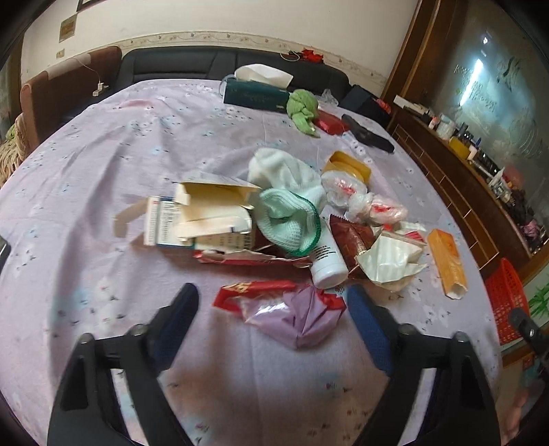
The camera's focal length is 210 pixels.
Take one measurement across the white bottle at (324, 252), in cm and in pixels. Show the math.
Actual size ≈ 2.4 cm
Edges: (310, 259), (338, 247)
Size in pixels = √((338 − 310)² + (259 − 247)²) = 30 px
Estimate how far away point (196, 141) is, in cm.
27.3
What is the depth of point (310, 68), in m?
1.13
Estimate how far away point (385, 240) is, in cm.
14.7
